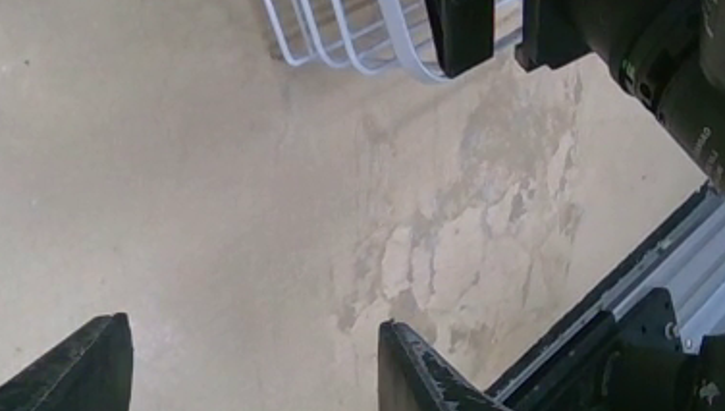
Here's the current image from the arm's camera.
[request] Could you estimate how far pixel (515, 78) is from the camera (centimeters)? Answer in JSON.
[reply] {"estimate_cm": 58.4}
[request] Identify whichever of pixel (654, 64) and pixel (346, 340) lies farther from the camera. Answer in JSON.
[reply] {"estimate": "pixel (346, 340)"}
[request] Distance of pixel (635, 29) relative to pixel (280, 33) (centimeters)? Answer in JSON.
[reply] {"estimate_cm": 21.2}
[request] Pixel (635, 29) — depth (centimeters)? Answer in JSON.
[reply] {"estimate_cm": 27.5}
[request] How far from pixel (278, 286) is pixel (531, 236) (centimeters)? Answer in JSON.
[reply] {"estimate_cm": 22.6}
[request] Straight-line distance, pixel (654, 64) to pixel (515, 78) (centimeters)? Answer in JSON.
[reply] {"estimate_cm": 31.9}
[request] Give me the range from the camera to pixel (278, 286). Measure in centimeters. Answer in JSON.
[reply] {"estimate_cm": 44.1}
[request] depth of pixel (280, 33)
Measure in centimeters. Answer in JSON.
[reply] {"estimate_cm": 43.8}
